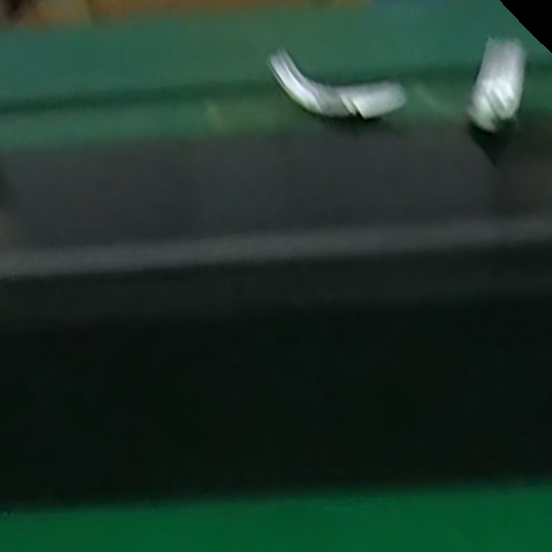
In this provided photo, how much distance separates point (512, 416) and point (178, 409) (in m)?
0.62

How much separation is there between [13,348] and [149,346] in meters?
0.26

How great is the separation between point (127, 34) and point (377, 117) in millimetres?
546

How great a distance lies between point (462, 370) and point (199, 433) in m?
0.53

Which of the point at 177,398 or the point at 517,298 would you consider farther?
the point at 177,398

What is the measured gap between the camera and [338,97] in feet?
3.16

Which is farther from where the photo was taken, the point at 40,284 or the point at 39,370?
the point at 39,370

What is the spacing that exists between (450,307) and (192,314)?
42.3 centimetres

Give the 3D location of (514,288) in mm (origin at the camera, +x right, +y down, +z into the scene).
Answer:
(391, 21, 1213)

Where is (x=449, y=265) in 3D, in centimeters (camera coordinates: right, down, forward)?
(27.1, -1.7, 115.9)

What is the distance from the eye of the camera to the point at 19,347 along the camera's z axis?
4.494 ft

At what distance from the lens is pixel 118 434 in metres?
1.61

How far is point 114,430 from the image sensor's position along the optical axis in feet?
5.29

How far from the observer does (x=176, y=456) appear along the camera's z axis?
1.52 meters

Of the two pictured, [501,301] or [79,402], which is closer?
[501,301]

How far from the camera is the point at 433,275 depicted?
115.9 cm

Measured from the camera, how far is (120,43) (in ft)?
4.21

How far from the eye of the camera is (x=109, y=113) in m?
1.51

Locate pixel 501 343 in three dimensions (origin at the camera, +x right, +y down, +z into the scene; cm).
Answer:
(38.0, 11.4, 124.1)

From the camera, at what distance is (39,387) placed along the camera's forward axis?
4.887 ft

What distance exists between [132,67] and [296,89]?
0.46 meters
